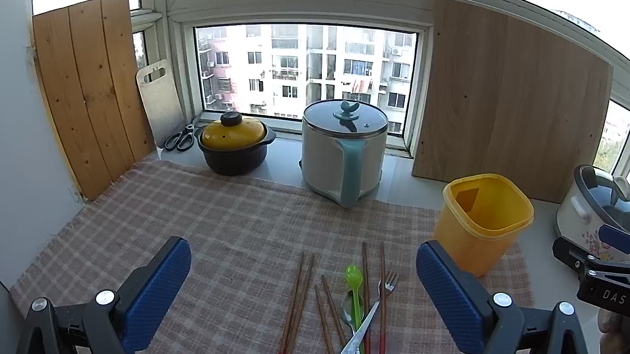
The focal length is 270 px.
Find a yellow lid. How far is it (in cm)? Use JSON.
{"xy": [232, 132], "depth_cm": 57.5}
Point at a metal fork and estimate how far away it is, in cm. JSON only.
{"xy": [348, 353], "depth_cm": 27.1}
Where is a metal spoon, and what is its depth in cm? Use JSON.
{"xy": [345, 309], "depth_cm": 33.3}
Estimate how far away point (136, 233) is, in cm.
44.1
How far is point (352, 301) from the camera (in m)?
0.340
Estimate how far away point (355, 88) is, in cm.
69.6
